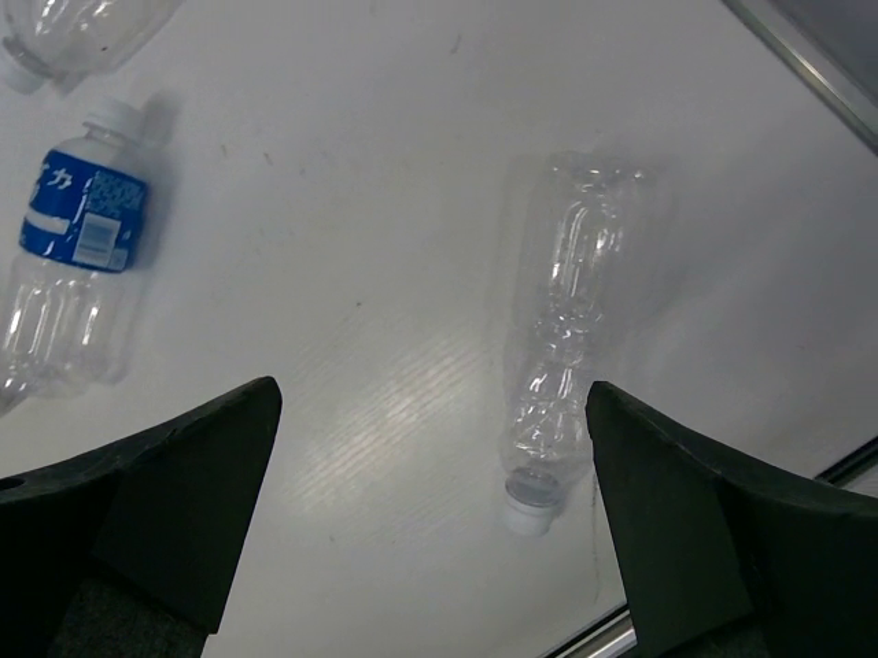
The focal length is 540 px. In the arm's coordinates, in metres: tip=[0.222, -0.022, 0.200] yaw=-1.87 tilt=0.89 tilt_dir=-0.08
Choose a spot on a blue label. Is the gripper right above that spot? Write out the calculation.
Blue label: at (84, 222)
Going straight down, the gripper lands at: (525, 352)
Gap right in the image ≈ -0.272 m
Gap up in the image ≈ 0.082 m
Image right, in the arm's axes = (cos(yaw), sin(yaw)) = (cos(-1.87), sin(-1.87)) = (-0.295, -0.956)
Image up, in the arm's axes = (-sin(yaw), cos(yaw)) = (0.956, -0.295)
Move = gap right * image right + gap up * image up = -0.272 * (-0.295, -0.956) + 0.082 * (0.956, -0.295) = (0.159, 0.236) m
Target = tip + move = (0.222, -0.022) + (0.159, 0.236) = (0.381, 0.214) m
Distance to move = sqrt(0.159^2 + 0.236^2) = 0.285 m
Lined up (within 0.02 m)? 0.285 >= 0.02, so no
